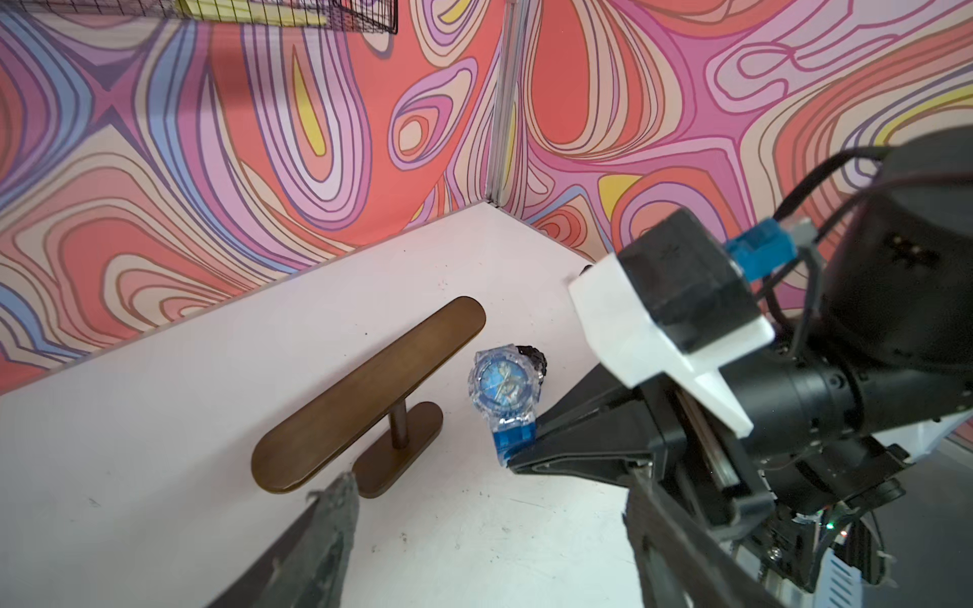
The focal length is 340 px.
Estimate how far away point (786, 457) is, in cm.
15.9
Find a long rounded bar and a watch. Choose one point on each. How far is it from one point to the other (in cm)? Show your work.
Long rounded bar: pixel (369, 389), depth ≈ 29.9 cm
Watch: pixel (502, 389), depth ≈ 18.1 cm
Difference in the image plane ≈ 11.6 cm
Depth difference = 29.9 − 18.1 = 11.8 cm
Total distance = √(difference in the image plane² + depth difference²) = √(11.6² + 11.8²) = 16.5 cm
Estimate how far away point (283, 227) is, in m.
0.613
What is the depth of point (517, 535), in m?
0.366
